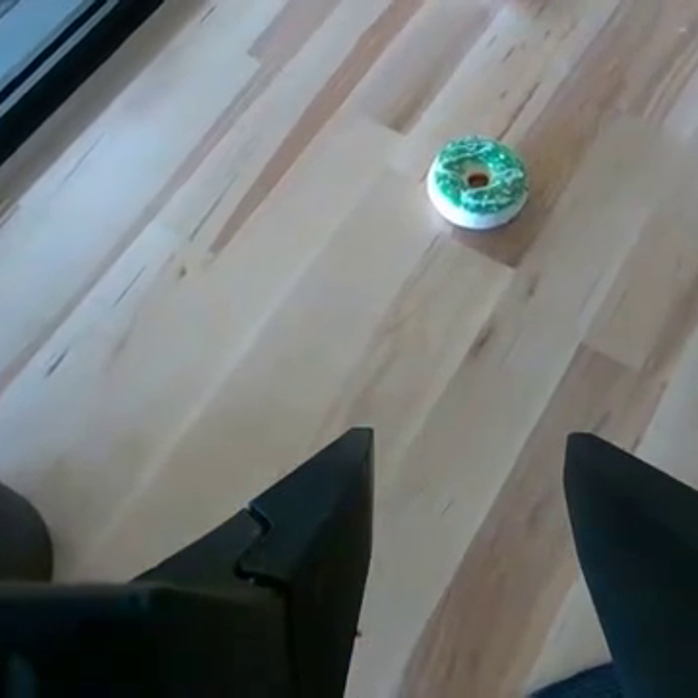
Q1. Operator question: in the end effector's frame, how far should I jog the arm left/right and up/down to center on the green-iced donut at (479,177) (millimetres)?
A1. right: 16 millimetres / up: 32 millimetres

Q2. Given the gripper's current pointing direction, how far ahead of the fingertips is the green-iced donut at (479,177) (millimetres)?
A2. 230 millimetres

